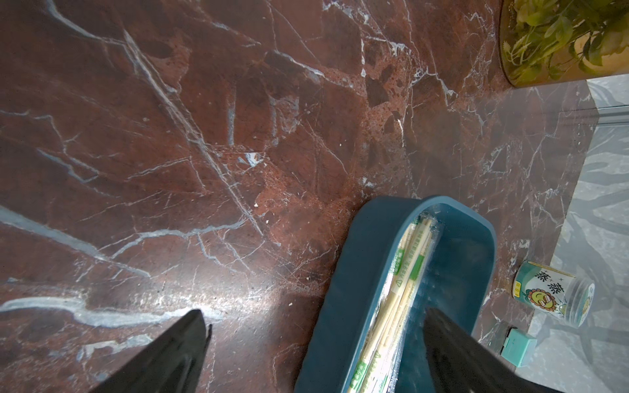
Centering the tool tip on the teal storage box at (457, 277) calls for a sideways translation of 16.5 cm right.
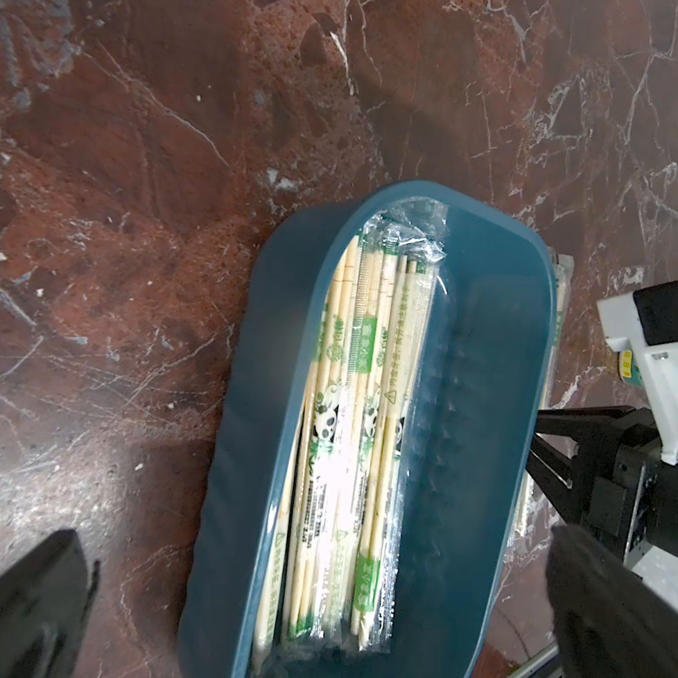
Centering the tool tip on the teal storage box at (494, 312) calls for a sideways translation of 10.2 cm right.
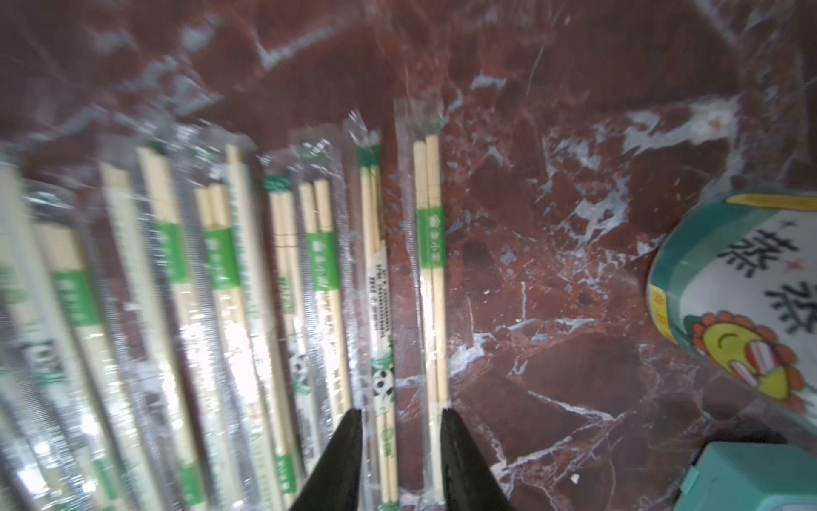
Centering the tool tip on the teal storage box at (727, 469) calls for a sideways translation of 18.3 cm right.
